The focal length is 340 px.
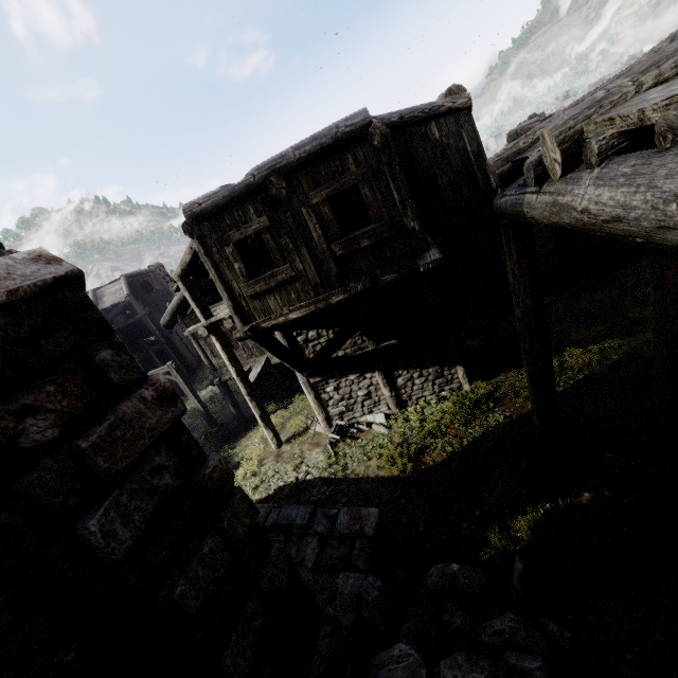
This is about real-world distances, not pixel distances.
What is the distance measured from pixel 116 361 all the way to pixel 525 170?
408 cm

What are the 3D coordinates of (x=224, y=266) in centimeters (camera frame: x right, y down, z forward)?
(-267, -169, 789)

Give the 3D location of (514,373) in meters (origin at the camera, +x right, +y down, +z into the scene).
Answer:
(5.46, 1.07, 10.55)

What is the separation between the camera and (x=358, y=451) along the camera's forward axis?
1038cm

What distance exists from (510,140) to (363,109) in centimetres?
1175

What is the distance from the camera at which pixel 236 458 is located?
13.3 metres

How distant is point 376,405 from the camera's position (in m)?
11.5

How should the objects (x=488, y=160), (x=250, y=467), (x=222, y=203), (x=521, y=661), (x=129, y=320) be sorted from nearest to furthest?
(x=521, y=661)
(x=488, y=160)
(x=222, y=203)
(x=250, y=467)
(x=129, y=320)

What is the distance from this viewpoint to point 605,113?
259 centimetres

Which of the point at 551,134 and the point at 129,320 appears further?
the point at 129,320

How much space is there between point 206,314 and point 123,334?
2083 cm

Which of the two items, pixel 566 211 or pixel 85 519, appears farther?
pixel 566 211

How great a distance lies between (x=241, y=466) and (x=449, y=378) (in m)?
8.33

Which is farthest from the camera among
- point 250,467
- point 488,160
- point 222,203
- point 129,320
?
point 129,320

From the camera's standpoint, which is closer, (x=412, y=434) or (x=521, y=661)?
(x=521, y=661)

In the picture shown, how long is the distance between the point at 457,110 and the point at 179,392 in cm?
2495

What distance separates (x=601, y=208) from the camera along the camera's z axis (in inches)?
91.0

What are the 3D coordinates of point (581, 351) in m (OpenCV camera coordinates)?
(7.08, 0.36, 9.91)

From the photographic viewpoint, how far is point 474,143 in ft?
27.6

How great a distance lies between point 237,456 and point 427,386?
786cm

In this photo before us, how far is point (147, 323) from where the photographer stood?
26547 millimetres

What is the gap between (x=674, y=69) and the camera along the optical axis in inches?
98.7

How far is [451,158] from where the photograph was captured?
28.2ft
